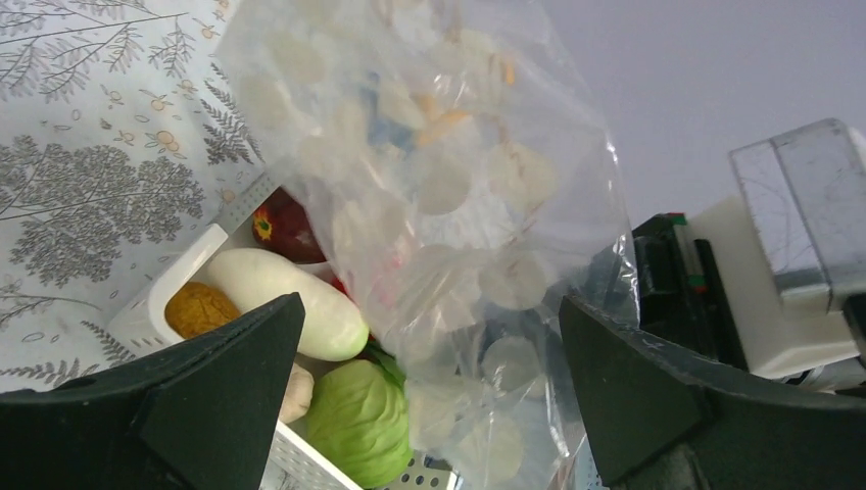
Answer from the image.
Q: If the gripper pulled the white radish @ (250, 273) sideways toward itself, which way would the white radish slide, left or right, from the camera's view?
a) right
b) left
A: a)
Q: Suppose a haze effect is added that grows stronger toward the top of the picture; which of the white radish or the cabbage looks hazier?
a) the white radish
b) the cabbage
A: a)
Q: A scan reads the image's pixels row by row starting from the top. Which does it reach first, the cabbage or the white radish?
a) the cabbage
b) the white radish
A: b)
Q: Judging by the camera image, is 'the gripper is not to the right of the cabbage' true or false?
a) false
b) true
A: a)
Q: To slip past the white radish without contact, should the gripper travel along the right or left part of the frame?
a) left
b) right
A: b)
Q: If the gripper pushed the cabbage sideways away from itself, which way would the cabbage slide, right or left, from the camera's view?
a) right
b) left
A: b)
